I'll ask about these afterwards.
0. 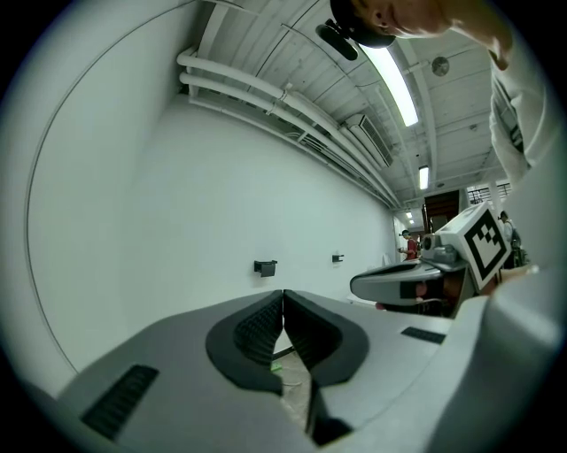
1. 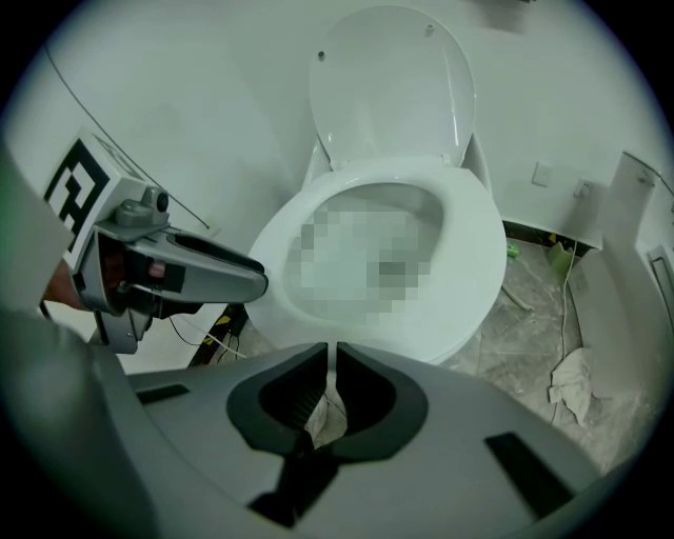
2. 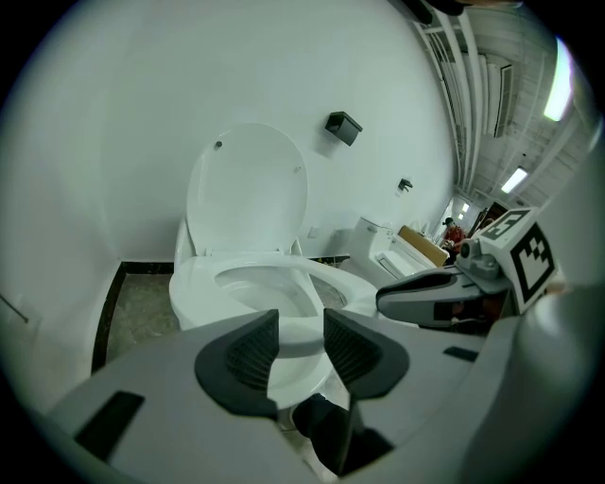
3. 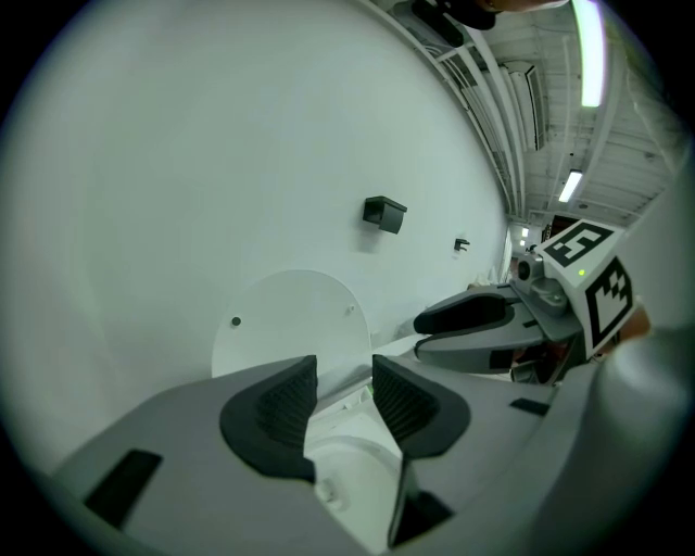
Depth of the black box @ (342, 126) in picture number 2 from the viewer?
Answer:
roughly 59.3 cm
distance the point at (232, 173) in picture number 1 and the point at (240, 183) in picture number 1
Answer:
roughly 6.4 cm
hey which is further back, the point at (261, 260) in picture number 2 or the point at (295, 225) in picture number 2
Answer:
the point at (295, 225) in picture number 2
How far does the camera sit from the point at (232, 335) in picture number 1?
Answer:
roughly 61.8 cm
